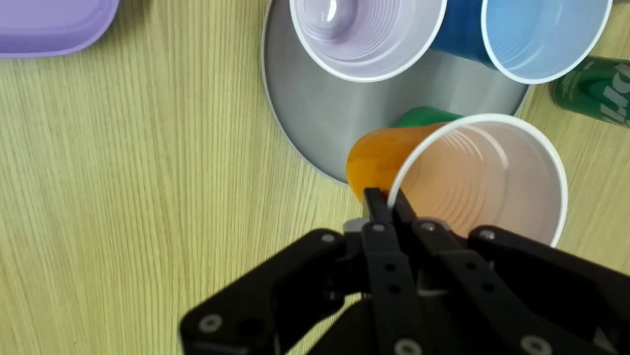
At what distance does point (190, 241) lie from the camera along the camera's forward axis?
38.0 centimetres

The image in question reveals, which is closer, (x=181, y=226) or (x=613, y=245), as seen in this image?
(x=181, y=226)

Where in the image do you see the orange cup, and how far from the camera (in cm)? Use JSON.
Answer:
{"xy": [379, 153], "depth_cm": 19.3}

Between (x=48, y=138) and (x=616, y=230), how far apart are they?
0.662 metres

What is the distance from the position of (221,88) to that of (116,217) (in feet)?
0.544

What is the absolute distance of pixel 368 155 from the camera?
0.208 metres

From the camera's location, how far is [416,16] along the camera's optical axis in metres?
0.237

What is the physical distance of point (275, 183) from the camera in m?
0.369

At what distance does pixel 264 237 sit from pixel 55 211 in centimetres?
20.0

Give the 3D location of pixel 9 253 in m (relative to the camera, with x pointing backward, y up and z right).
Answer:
(-0.353, -0.074, -0.301)

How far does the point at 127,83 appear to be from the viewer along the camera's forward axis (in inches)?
12.22

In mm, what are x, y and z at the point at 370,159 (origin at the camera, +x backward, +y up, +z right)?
(-202, 10, 29)

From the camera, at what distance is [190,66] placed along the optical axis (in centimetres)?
31.3

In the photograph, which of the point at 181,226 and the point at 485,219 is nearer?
the point at 485,219

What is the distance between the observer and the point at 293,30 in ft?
1.011

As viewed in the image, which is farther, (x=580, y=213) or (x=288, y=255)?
(x=580, y=213)

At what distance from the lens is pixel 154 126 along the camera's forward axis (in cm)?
32.8

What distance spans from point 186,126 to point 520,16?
0.298 m
